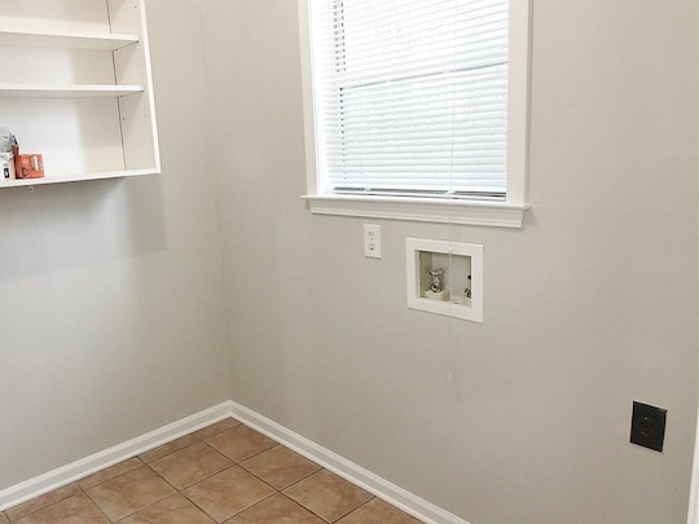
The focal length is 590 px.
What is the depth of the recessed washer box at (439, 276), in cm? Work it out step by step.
Endpoints: (444, 241), (444, 316)
Physical size ≈ 26.0 cm
Size in the image = 316 - 241 = 75 px
Distance = focal length · physical size / size in the image = 590 · 26.0 / 75 = 204.5 cm
